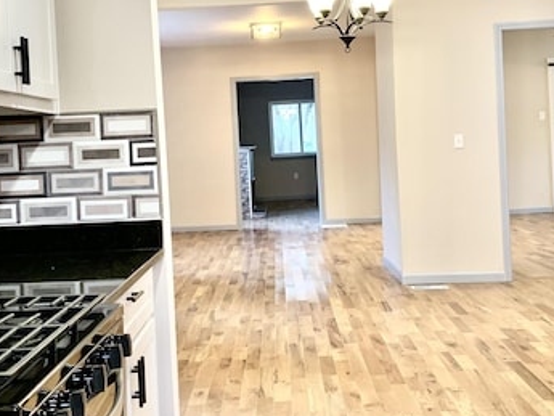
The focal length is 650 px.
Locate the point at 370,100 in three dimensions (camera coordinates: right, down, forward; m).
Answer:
(1.21, -1.41, 8.44)

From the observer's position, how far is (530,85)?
8.61 metres

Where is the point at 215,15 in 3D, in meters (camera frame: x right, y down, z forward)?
(-0.57, -1.79, 5.93)

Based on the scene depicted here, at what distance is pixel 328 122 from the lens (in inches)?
334

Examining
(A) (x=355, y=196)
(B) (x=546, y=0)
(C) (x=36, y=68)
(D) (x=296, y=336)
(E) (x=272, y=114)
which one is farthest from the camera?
(E) (x=272, y=114)

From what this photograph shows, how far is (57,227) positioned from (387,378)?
1832 millimetres

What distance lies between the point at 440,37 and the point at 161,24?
9.57ft

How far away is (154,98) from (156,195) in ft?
1.11

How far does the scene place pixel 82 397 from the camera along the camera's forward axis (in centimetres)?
122

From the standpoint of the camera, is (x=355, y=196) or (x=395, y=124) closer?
(x=395, y=124)

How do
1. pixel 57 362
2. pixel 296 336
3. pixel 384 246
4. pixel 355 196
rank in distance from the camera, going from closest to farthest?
pixel 57 362 → pixel 296 336 → pixel 384 246 → pixel 355 196

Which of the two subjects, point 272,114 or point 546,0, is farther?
point 272,114

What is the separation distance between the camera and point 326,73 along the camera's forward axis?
27.4ft

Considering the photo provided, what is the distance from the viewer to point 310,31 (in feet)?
24.2

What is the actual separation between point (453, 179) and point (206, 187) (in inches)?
162

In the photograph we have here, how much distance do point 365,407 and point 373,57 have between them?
20.1 feet

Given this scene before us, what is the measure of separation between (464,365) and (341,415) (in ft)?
3.00

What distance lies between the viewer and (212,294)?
17.1ft

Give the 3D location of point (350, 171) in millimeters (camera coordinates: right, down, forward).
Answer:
(969, -495, 8581)

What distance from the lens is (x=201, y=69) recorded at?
8.33 m

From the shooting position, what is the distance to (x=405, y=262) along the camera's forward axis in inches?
206

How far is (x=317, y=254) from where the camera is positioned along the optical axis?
6.75m

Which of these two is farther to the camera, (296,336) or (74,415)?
(296,336)
